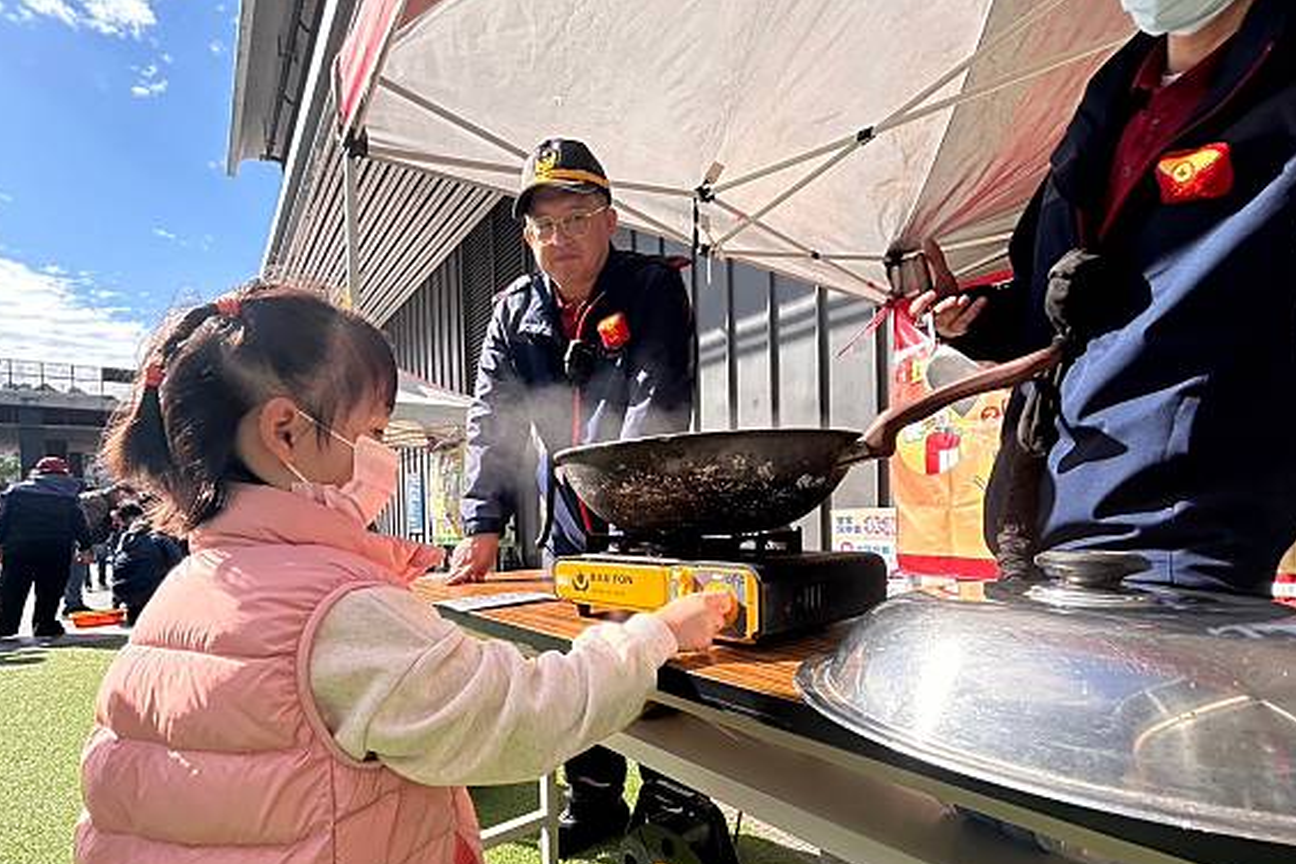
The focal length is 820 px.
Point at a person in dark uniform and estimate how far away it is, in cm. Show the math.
Location: (575, 394)
Edge pixels: (561, 849), (582, 145)
Size in pixels = √((582 − 561)² + (849 − 145)²) = 704 px
Physical size ≈ 141.3 cm
Depth = focal length × physical size / size in pixels = 820 × 141.3 / 704 = 164.6 cm
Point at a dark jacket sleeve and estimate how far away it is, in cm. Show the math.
Location: (495, 435)
Edge pixels: (488, 531), (504, 302)
Size in pixels = √((504 − 488)² + (531 − 302)²) = 230 px
Physical size ≈ 49.9 cm
Depth = focal length × physical size / size in pixels = 820 × 49.9 / 230 = 177.9 cm
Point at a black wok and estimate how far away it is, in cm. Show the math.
Location: (752, 465)
Edge pixels: (587, 506), (1055, 359)
Size in pixels = √((1055 − 587)² + (506 − 359)²) = 491 px
Physical size ≈ 56.7 cm
Depth = focal length × physical size / size in pixels = 820 × 56.7 / 491 = 94.7 cm
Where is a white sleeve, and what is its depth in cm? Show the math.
Location: (472, 690)
Edge pixels: (311, 681), (642, 699)
Size in pixels = √((642 − 311)² + (699 − 681)²) = 331 px
Physical size ≈ 32.5 cm
Depth = focal length × physical size / size in pixels = 820 × 32.5 / 331 = 80.5 cm
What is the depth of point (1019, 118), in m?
1.758
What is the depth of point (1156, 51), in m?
0.955
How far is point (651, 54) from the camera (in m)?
1.821
